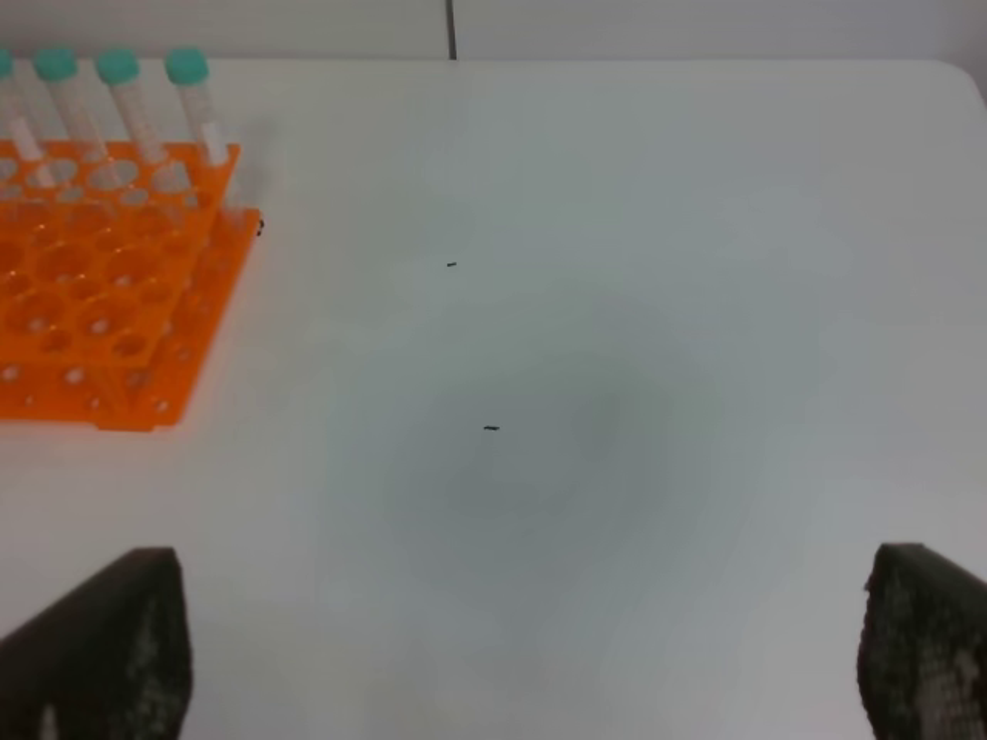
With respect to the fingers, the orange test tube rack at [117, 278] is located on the left.
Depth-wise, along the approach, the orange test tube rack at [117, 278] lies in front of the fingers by 367 millimetres.
